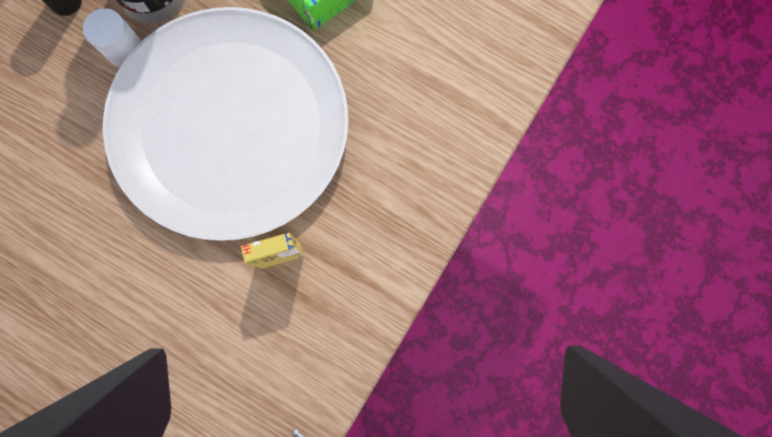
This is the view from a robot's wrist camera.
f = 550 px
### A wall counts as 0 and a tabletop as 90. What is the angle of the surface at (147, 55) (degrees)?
54

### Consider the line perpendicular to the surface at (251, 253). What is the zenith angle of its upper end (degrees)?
1

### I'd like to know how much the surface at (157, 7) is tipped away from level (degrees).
90

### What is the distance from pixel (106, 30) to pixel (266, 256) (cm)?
21

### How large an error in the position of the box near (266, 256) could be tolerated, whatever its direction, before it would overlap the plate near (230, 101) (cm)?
1

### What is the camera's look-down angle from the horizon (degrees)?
81

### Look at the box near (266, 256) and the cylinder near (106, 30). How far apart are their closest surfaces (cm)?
19

